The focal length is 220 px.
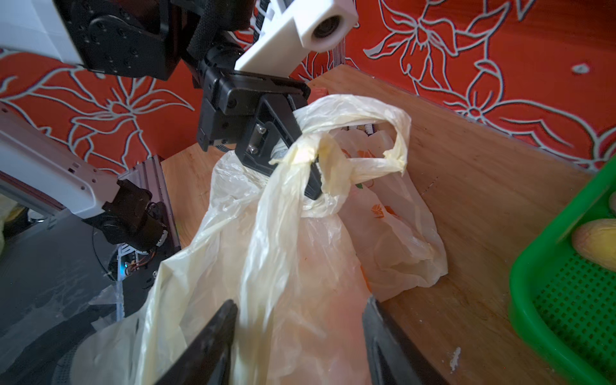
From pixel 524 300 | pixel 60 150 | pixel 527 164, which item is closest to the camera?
pixel 524 300

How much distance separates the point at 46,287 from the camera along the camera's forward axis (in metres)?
0.458

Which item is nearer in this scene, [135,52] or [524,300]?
[135,52]

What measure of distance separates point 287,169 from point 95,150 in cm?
74.3

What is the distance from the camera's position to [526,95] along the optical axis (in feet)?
1.450

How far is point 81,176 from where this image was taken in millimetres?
321

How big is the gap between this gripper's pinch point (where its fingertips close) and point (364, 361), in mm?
87

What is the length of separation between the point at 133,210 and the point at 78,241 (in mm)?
281

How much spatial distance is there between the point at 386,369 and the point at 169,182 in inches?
25.85

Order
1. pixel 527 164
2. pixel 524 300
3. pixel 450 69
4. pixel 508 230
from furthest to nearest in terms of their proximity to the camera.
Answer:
pixel 450 69 > pixel 527 164 > pixel 508 230 > pixel 524 300

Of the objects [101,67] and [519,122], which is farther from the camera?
[519,122]

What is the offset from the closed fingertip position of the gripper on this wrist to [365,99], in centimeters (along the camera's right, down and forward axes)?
(4.3, -10.6, 5.0)

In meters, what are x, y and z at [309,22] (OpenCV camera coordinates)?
(0.005, -0.089, 0.125)

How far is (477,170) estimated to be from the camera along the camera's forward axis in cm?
44.0

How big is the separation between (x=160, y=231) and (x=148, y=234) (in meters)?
0.029

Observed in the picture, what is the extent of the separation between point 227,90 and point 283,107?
0.041 m

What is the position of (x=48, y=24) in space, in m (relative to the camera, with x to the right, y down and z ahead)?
(-0.189, -0.114, 0.161)

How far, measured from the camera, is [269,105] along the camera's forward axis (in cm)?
15.7

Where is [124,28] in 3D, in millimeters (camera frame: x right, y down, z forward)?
(-140, -117, 170)

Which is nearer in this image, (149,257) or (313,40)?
(313,40)

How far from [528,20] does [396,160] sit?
1.635 ft

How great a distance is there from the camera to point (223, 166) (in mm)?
212

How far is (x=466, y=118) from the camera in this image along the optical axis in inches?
21.55

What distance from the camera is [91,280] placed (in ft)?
1.465

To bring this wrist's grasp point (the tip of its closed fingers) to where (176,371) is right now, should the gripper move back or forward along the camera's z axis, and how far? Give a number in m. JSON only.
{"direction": "back", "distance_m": 0.036}

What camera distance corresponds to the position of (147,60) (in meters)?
0.189

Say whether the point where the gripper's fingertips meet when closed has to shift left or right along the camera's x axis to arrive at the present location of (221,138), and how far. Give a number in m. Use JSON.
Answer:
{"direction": "left", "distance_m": 0.064}
